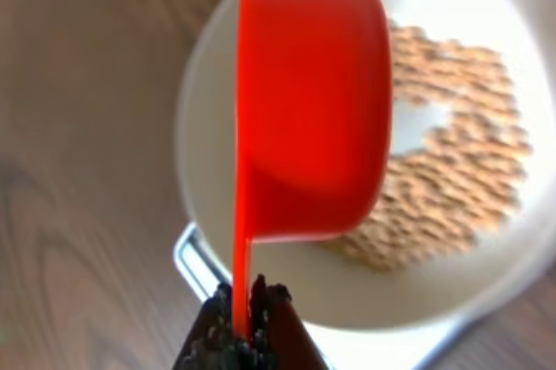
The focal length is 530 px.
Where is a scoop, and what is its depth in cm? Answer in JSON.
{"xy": [314, 85], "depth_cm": 9.3}
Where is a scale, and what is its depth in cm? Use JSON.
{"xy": [376, 360], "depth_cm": 25.6}
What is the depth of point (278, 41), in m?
0.094
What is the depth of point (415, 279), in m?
0.226
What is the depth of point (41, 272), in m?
0.450
